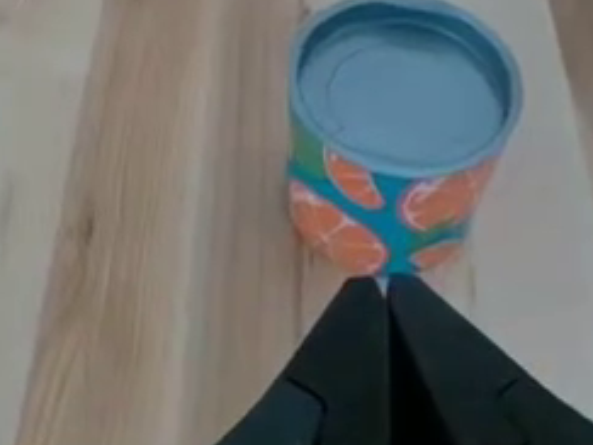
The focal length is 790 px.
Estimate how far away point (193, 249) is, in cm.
24.5
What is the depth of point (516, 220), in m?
0.255
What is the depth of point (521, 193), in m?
0.261
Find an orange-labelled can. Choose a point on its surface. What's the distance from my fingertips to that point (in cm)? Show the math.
Where the fingertips would meet: at (365, 315), depth ≈ 10.9 cm
Orange-labelled can: at (404, 134), depth ≈ 20.9 cm
Forward = object depth - fingertip depth = 20.9 - 10.9 = 10.0 cm
Right of the fingertips ≈ 2.0 cm
Down from the fingertips ≈ -3.0 cm
Distance = sqrt(forward^2 + right^2 + down^2) = sqrt(10.0^2 + 2.0^2 + (-3.0)^2) = 10.6 cm
